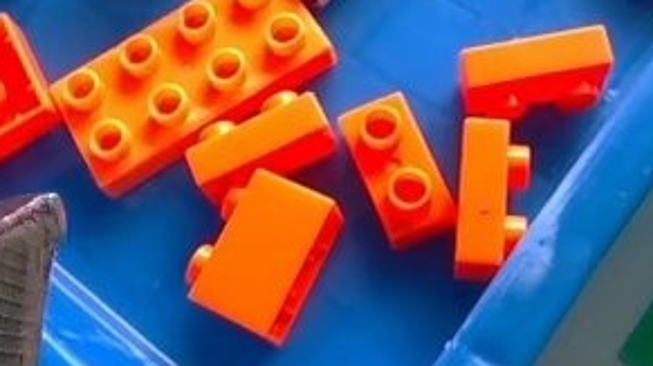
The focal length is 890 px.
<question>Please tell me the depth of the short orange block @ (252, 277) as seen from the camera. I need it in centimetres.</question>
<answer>Close to 17.3 cm.</answer>
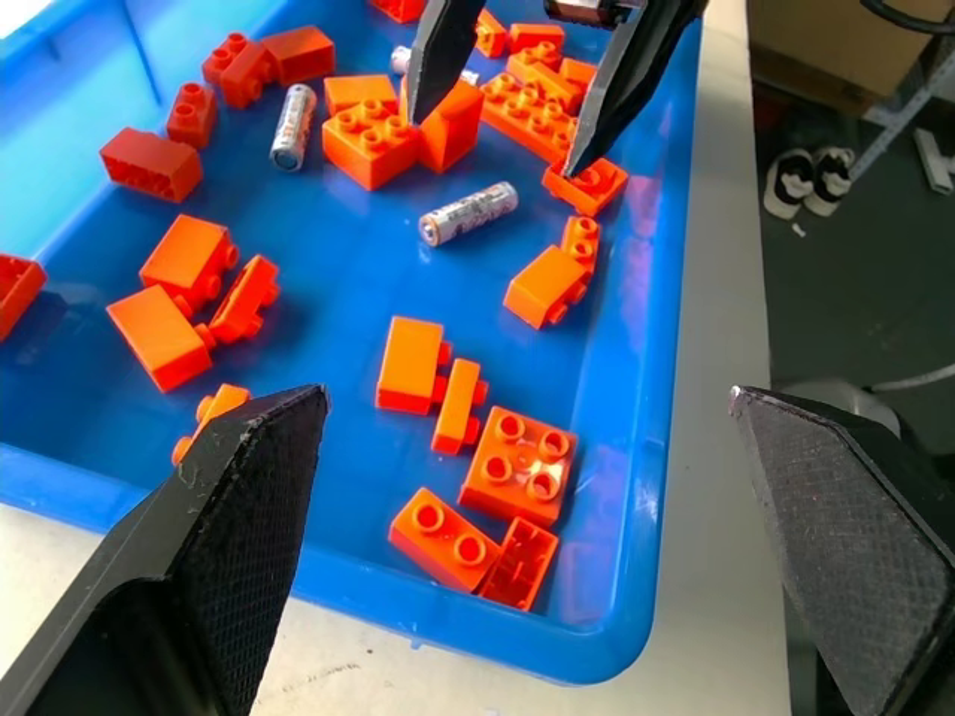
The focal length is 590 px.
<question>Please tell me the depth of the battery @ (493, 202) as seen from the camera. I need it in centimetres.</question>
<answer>Close to 24.9 cm.</answer>
